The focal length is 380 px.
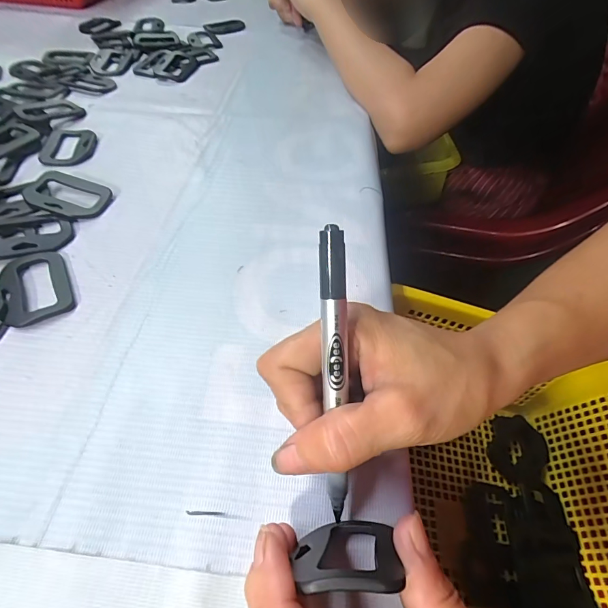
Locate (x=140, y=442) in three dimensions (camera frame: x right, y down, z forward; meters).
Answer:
(-0.083, 0.071, 0.195)

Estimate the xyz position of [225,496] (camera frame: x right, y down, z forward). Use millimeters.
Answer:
(-37, 90, 179)

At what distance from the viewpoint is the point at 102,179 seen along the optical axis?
0.328 meters

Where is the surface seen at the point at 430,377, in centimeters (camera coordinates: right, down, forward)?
(4.9, 2.9, 15.0)

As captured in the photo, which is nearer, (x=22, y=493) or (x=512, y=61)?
(x=22, y=493)

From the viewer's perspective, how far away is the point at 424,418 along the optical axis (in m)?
0.140

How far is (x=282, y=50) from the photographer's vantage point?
0.554 m

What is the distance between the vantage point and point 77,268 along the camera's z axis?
0.266 meters

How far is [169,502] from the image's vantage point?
178 mm

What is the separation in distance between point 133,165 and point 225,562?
0.320 m

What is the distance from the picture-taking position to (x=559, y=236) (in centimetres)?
55.7

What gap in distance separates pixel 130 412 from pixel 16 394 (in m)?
0.065

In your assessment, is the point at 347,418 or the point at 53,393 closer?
the point at 347,418

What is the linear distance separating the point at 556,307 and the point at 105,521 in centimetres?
24.2

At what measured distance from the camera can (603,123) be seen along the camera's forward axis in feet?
2.067

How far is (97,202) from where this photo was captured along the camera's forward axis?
0.308 metres

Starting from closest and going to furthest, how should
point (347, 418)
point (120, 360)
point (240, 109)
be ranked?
point (347, 418)
point (120, 360)
point (240, 109)

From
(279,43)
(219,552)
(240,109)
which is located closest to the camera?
(219,552)

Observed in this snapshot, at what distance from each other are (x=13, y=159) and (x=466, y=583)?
51.5 centimetres

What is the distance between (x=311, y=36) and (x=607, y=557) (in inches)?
27.34

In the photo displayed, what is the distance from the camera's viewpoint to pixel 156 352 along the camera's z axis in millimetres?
228

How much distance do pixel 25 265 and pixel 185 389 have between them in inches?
5.98

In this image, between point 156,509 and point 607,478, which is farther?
point 607,478
